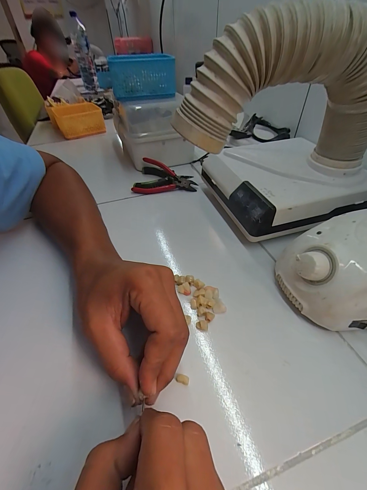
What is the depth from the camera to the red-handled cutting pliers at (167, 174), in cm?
46.3
